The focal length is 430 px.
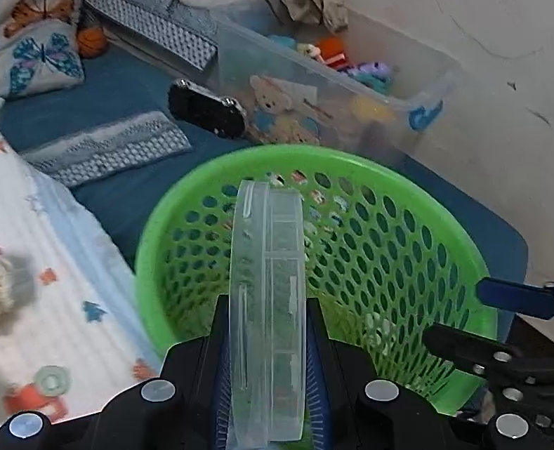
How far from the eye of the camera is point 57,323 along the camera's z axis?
239 millimetres

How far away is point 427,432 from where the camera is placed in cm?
6.9

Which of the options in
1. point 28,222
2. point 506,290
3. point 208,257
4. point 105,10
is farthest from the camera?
point 105,10

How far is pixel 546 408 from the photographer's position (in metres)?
0.132

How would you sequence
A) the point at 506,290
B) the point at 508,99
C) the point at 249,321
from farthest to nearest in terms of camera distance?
the point at 508,99 → the point at 506,290 → the point at 249,321

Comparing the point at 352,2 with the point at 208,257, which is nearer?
the point at 208,257

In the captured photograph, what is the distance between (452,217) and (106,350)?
0.972 feet

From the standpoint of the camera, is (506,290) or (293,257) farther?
(506,290)

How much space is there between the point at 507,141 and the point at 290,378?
34.08 inches

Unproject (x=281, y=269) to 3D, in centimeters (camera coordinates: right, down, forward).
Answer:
(0.1, 1.3, 12.5)

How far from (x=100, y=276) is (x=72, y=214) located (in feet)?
0.223

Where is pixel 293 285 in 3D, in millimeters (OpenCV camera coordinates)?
(5, 17, 122)

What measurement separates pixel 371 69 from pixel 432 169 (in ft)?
0.919

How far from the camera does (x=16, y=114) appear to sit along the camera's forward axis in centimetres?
83.9

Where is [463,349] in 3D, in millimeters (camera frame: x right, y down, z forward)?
(91, 61, 190)

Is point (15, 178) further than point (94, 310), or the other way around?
point (15, 178)

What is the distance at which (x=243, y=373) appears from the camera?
0.381ft

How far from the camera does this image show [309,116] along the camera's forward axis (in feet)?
2.467

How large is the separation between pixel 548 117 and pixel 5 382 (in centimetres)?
92.0

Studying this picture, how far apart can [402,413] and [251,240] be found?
0.073m

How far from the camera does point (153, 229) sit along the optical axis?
0.304 meters

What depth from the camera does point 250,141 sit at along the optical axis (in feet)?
2.886

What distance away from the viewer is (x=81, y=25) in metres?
1.065
